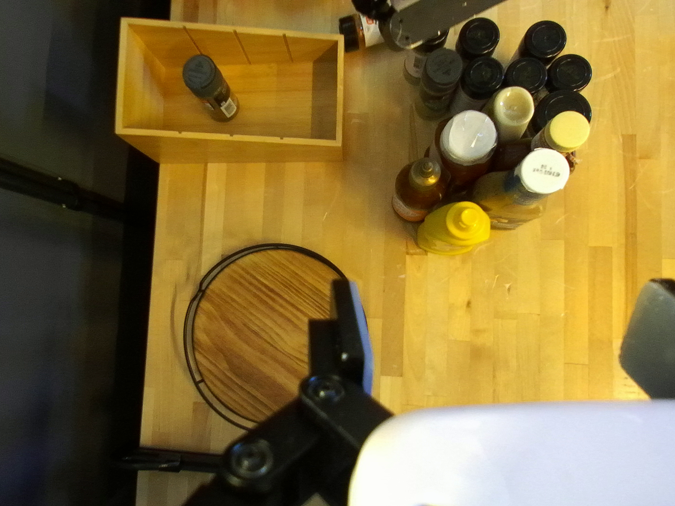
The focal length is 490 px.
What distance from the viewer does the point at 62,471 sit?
707mm

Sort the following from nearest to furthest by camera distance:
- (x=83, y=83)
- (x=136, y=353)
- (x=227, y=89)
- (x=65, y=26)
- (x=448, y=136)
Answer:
(x=448, y=136), (x=227, y=89), (x=65, y=26), (x=83, y=83), (x=136, y=353)

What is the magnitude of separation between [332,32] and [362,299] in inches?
14.95

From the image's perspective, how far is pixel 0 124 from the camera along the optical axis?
60.5cm

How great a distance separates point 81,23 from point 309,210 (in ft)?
1.592

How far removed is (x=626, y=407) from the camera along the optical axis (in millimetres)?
84

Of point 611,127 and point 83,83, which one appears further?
point 83,83

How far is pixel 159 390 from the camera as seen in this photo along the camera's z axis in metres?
0.666

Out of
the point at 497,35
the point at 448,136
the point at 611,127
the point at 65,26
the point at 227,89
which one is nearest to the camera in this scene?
the point at 448,136

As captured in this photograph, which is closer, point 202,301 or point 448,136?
point 448,136

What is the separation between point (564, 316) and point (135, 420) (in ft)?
2.396

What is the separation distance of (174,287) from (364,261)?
0.270 metres

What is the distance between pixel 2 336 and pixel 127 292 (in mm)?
301

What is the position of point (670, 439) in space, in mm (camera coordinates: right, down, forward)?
(50, 28, 79)

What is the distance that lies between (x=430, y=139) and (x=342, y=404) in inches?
24.50

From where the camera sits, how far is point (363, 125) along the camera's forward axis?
689mm

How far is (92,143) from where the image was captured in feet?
2.626

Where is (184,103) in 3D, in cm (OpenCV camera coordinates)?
(-22.1, -21.6, 69.6)

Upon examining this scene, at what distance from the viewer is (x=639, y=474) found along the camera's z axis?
0.237ft

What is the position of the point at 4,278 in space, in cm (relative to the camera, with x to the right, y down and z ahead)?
(-43.2, 3.3, 60.1)

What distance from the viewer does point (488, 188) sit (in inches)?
21.47

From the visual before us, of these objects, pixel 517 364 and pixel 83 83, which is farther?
pixel 83 83

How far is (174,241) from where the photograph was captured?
0.687 meters
